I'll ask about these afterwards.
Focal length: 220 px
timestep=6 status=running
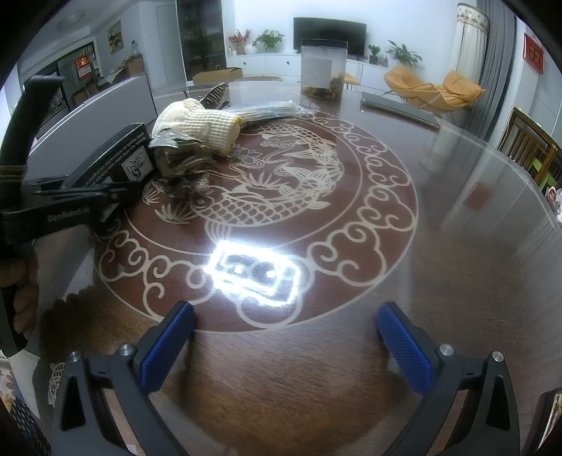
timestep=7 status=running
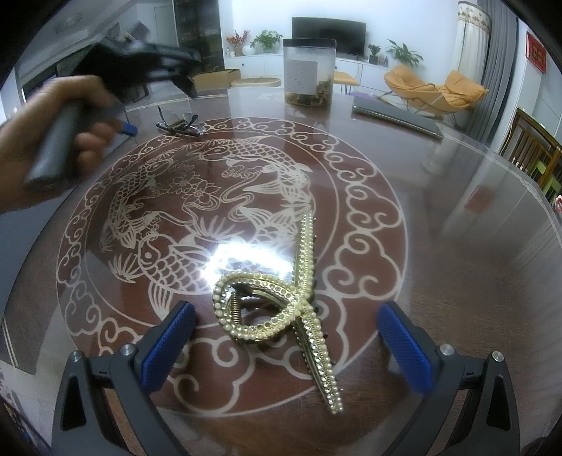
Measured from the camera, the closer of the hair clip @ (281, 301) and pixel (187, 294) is the hair clip @ (281, 301).
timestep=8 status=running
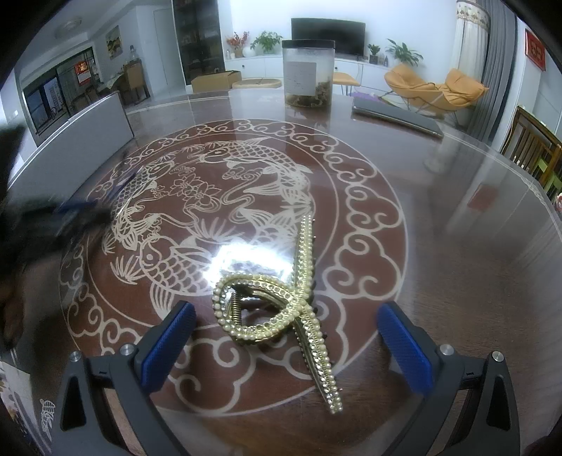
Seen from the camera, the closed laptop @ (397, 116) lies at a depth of 29.5 cm.
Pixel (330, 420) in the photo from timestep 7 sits 8.3 cm from the camera.
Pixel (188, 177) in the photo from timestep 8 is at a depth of 20.8 cm.
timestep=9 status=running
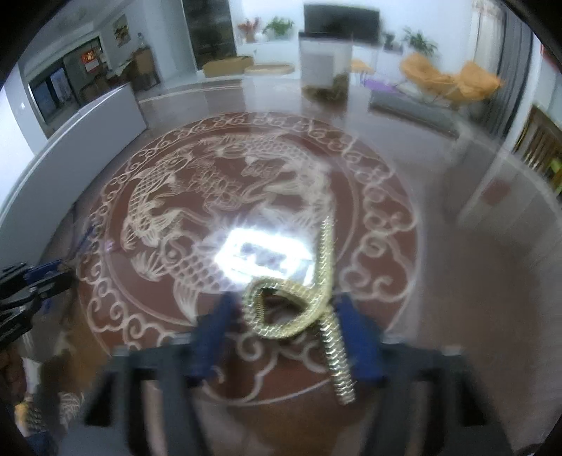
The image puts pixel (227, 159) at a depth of 22.2 cm.
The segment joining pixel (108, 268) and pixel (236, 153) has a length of 18.3 cm.
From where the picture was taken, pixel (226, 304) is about 11.0 cm away.
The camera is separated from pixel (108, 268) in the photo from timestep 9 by 15.7 cm.
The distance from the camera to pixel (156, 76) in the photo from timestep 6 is 262.0 cm.
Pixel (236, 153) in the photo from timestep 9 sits 22.7 cm from the camera.
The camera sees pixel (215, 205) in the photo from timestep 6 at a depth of 19.5 cm.
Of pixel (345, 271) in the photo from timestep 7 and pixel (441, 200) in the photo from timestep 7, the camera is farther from pixel (441, 200) in the photo from timestep 7.
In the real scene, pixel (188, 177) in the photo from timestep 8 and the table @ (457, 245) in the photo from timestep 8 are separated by 26.9 cm, point to point.
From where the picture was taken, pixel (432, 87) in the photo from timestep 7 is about 123.8 cm away.
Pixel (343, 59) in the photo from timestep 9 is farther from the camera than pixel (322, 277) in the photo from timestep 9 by 12.3 cm.
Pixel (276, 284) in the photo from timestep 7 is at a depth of 10.6 cm.
